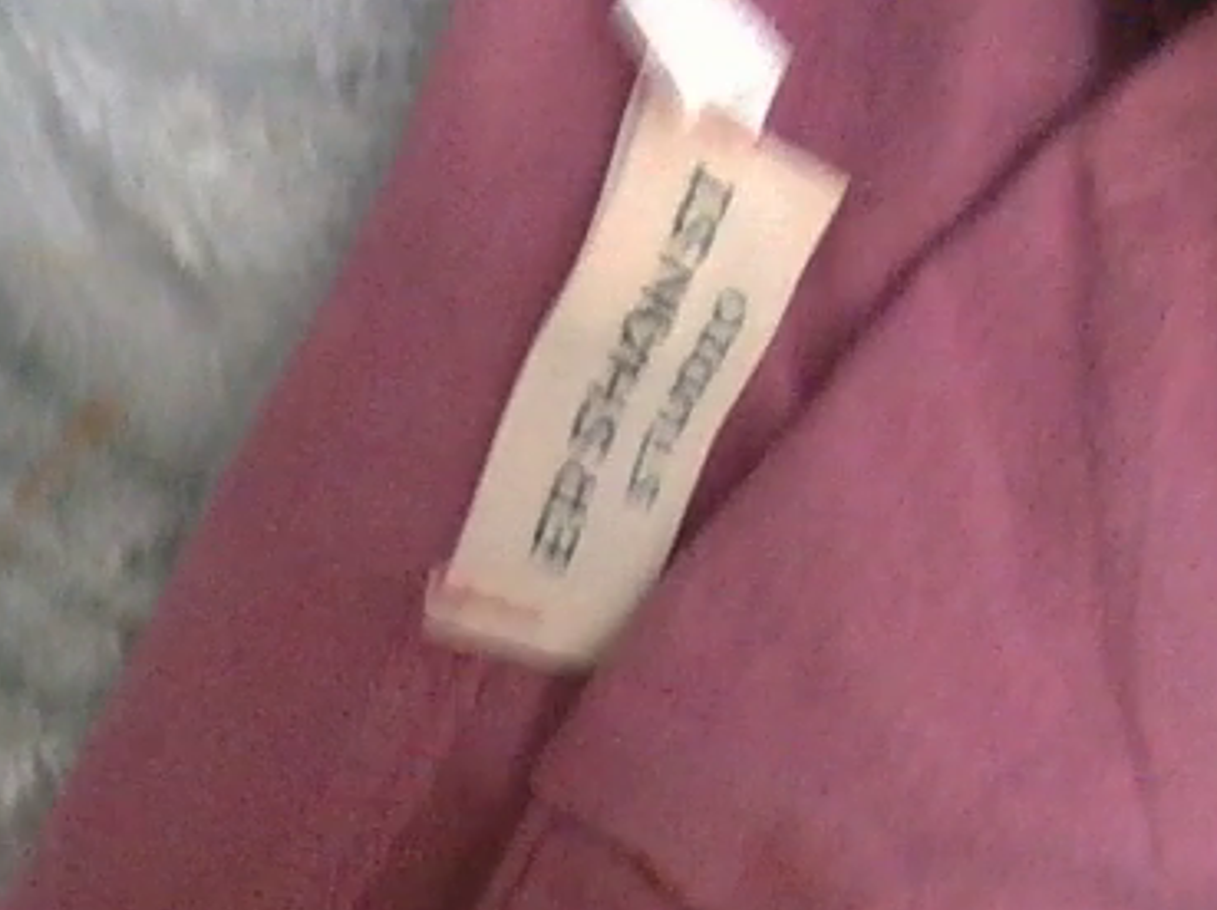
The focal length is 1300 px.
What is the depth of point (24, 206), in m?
0.082
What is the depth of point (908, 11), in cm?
9.6
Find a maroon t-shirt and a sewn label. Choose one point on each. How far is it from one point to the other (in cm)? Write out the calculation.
Maroon t-shirt: pixel (1057, 717), depth: about 10.6 cm
Sewn label: pixel (714, 215), depth: about 9.2 cm
Difference across the image: about 4.8 cm
Depth difference = 10.6 - 9.2 = 1.4 cm
Total distance = sqrt(difference across the image^2 + depth difference^2) = sqrt(4.8^2 + 1.4^2) = 5.0 cm
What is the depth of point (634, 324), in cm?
9.1
